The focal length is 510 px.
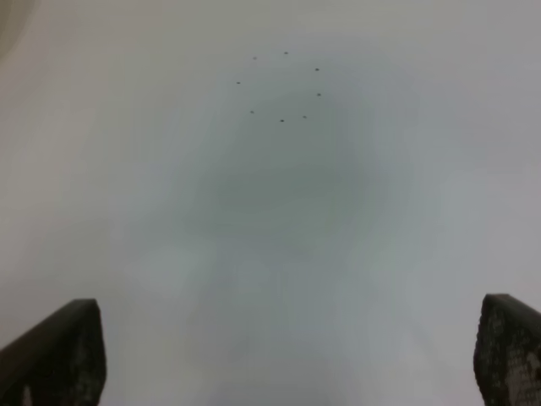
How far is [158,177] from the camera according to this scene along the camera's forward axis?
1.074 feet

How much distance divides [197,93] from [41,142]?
0.107 m

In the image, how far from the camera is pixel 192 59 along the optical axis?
0.373 metres

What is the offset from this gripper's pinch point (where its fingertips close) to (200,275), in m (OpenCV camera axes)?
(-0.044, 0.012, 0.178)

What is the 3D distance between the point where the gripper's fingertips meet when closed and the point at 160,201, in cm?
21.5

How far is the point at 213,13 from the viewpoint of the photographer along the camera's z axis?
0.396 meters

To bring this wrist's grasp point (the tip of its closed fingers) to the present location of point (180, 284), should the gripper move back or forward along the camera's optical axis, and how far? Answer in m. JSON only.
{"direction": "forward", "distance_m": 0.177}

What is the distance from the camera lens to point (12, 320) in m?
0.291

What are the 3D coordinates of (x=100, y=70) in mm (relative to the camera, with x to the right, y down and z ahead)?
(-122, -95, 369)

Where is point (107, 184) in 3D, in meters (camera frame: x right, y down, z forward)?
(-0.104, -0.012, 0.327)

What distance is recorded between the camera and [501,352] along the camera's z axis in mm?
108

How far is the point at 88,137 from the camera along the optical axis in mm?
343

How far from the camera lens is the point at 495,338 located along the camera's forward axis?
11.0cm

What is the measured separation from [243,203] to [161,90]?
10.8 cm

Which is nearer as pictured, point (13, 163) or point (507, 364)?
point (507, 364)

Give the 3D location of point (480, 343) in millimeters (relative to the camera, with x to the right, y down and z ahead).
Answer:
(47, 32, 119)

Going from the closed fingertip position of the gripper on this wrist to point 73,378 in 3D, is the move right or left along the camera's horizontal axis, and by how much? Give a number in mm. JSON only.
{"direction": "left", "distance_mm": 42}

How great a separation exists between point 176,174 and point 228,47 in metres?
0.112

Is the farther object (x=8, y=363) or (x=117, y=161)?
(x=117, y=161)

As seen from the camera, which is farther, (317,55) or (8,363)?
(317,55)

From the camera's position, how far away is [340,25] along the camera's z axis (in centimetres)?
38.7

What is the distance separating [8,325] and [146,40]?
0.711 feet

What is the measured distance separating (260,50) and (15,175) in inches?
7.37

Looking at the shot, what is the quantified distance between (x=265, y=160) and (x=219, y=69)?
8.4 centimetres

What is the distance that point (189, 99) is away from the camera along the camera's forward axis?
1.167 ft
